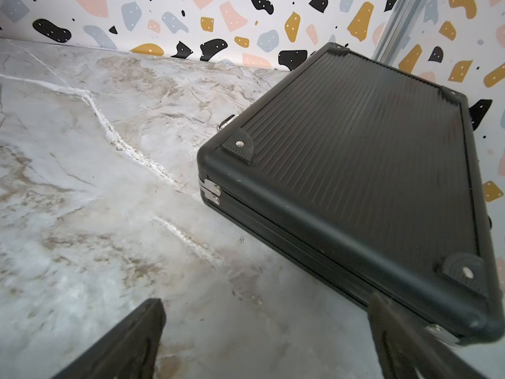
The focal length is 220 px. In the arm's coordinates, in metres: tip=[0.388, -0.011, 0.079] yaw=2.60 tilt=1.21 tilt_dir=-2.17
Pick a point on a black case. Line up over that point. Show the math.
Black case: at (341, 169)
Where the gripper would land: (253, 336)
Error right in the picture ~ 0.053 m
Error up in the picture ~ 0.088 m
Picture right, in the arm's axes = (cos(yaw), sin(yaw)) = (cos(2.60), sin(2.60)) = (-0.857, 0.516)
Picture up, in the arm's axes = (-sin(yaw), cos(yaw)) = (-0.516, -0.857)
Move = error right * picture right + error up * picture up = 0.053 * (-0.857, 0.516) + 0.088 * (-0.516, -0.857) = (-0.091, -0.048) m
New position = tip + move = (0.388, -0.011) + (-0.091, -0.048) = (0.297, -0.059) m
Distance to move = sqrt((-0.091)**2 + (-0.048)**2) = 0.103 m
Already lined up (within 0.02 m)? 0.103 >= 0.02, so no
